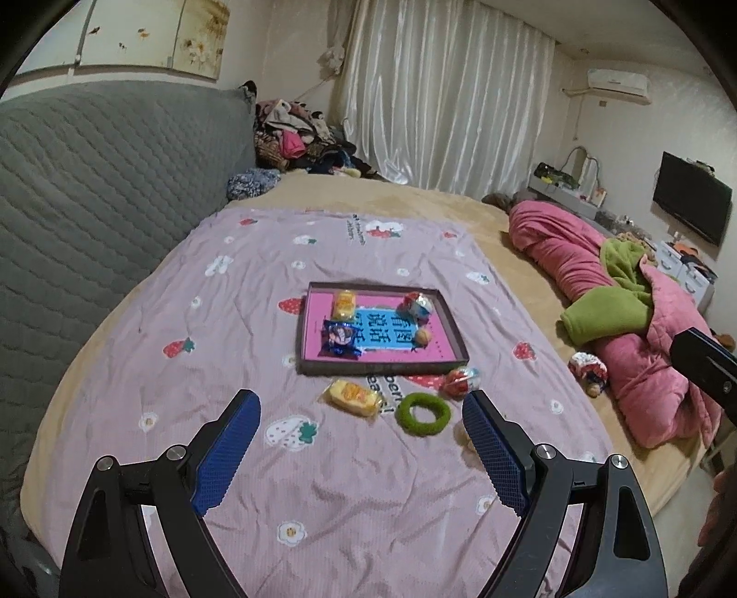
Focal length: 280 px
Find the depth of the spot at (274, 462). I need it in mm. -> 327
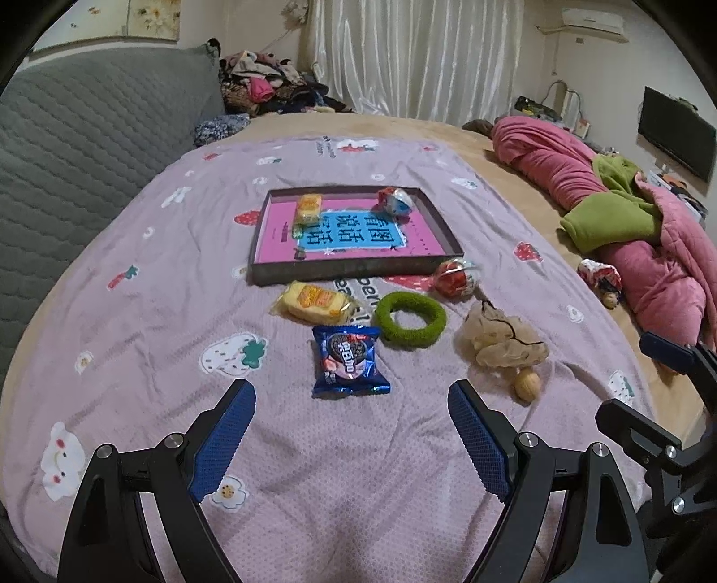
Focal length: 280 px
Find the depth of the spot at (496, 328). I need it in mm. -> 254
